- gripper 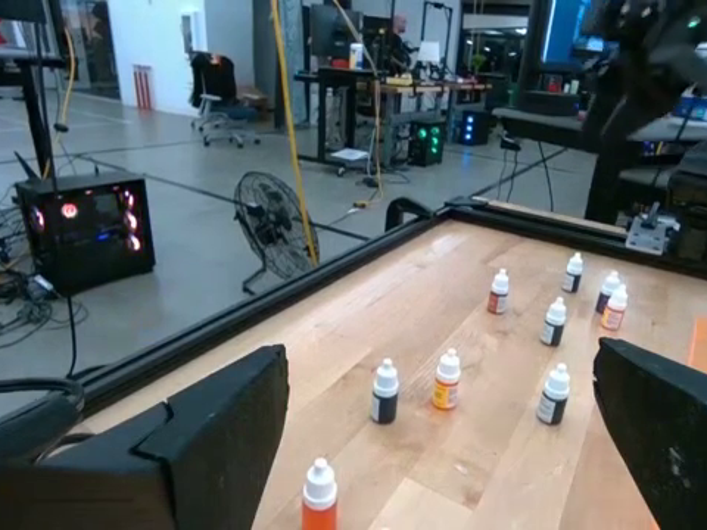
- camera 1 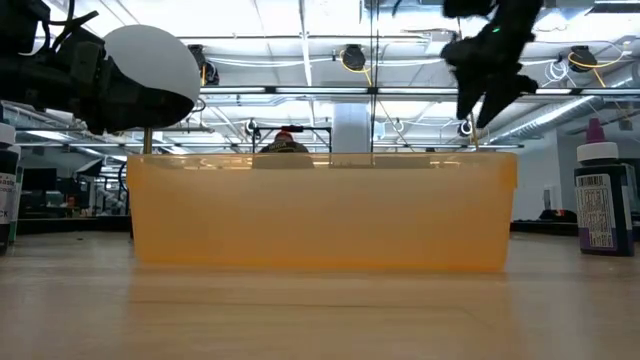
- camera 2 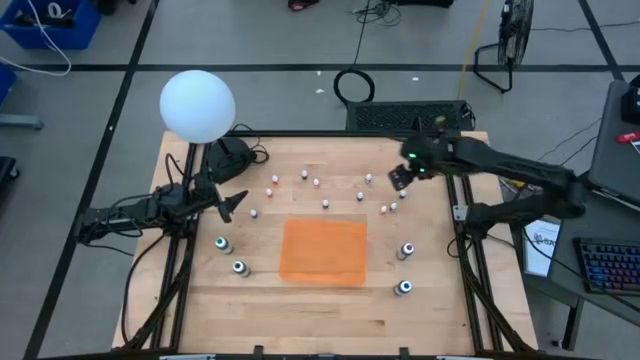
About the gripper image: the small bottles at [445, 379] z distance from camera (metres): 0.36
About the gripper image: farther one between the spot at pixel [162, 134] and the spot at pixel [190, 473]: spot at pixel [162, 134]
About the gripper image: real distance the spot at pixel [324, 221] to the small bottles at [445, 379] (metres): 2.65
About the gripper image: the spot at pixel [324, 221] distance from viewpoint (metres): 2.97
